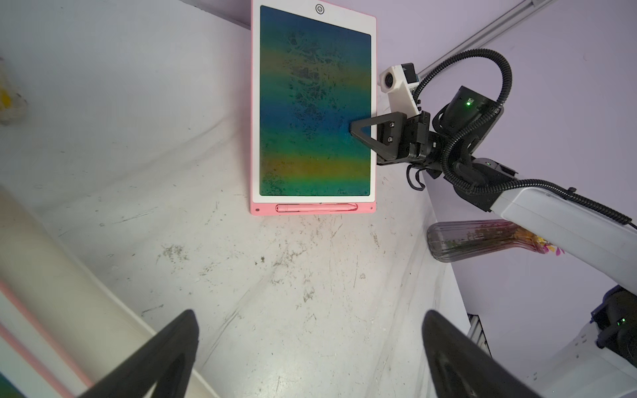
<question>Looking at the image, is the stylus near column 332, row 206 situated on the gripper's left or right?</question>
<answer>right</answer>
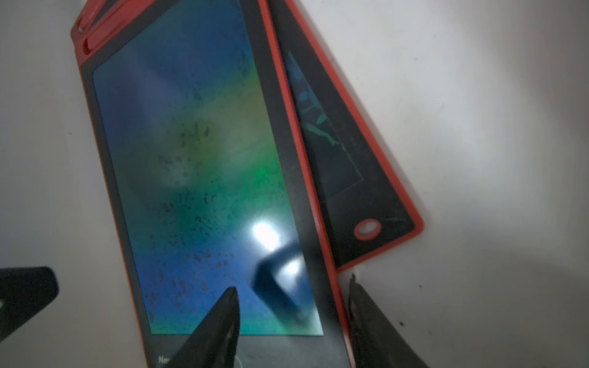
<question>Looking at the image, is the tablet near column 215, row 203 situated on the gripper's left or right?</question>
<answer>left</answer>
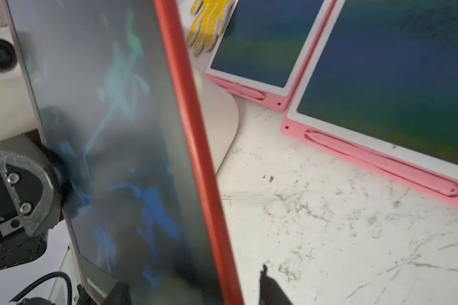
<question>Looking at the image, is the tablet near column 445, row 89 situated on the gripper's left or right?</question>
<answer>right</answer>
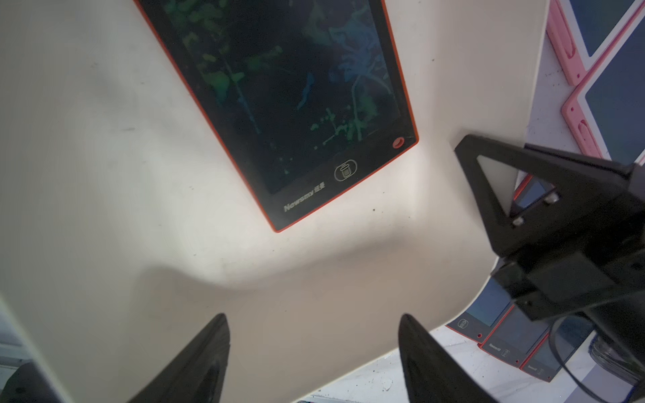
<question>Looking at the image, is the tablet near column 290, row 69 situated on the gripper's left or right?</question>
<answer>left</answer>
